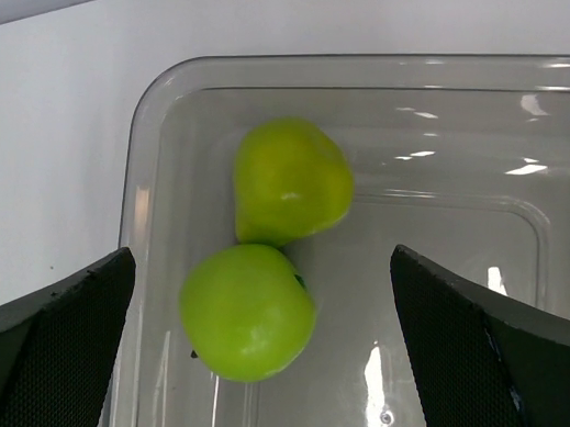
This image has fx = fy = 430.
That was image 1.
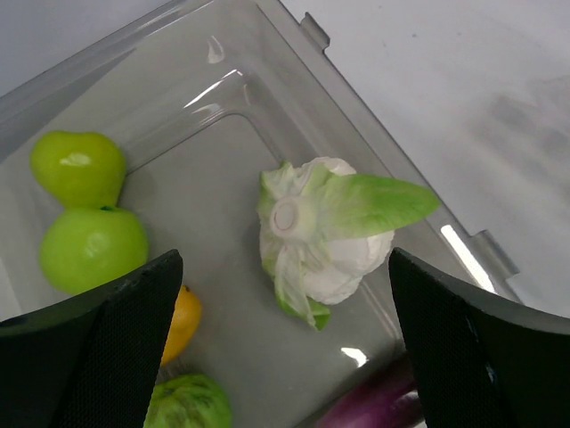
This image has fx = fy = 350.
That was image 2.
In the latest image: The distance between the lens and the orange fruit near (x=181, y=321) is 26.8 cm.
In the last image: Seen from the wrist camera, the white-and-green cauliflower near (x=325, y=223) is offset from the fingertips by 3.0 cm to the right.
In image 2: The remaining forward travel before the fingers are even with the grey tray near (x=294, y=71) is 21.2 cm.
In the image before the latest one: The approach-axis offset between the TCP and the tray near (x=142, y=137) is 9.8 cm.
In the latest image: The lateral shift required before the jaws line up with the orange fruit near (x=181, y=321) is 8.0 cm to the left.
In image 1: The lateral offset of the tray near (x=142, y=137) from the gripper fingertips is 6.6 cm to the left.
